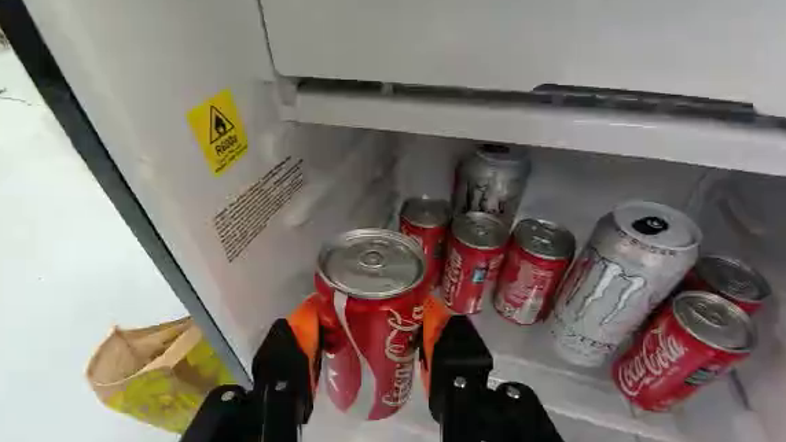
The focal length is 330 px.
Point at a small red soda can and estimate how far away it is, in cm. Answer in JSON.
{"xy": [539, 254], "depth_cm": 29.0}
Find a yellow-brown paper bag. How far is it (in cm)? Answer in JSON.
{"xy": [154, 374], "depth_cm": 50.7}
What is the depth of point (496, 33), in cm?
12.7
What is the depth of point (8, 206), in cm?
131.6
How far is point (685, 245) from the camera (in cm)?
22.0
